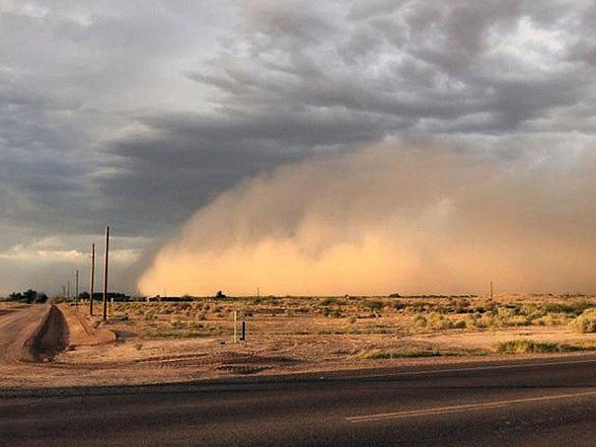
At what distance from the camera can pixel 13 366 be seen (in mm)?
24164

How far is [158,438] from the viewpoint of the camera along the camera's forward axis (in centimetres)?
980

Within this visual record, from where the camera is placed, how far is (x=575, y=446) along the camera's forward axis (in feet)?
30.0

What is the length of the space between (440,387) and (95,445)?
8.31m

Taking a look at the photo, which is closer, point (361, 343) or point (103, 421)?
point (103, 421)

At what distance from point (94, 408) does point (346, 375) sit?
24.7ft

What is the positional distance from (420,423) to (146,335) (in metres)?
32.1

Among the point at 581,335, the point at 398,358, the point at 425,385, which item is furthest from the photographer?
the point at 581,335

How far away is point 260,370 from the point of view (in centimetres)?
2090

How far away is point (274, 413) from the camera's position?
11.9 metres

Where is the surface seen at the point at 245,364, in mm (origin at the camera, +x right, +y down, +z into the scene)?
(-1725, 4613, 22794)

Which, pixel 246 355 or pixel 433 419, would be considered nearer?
pixel 433 419

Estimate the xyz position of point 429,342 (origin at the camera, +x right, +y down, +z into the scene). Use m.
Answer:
(6.23, 5.65, 32.92)

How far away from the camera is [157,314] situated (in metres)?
79.1

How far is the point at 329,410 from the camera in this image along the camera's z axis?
476 inches

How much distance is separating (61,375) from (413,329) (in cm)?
3091

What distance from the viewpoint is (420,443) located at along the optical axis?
931 cm

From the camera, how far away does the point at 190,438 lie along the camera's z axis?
9815 millimetres

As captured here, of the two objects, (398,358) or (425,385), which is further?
(398,358)

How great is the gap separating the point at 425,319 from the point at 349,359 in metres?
34.6

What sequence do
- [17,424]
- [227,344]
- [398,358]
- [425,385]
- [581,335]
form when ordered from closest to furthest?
[17,424] < [425,385] < [398,358] < [227,344] < [581,335]

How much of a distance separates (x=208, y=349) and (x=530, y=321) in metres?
33.7

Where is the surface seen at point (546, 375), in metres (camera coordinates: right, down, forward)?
(6.27, 3.84, 17.58)
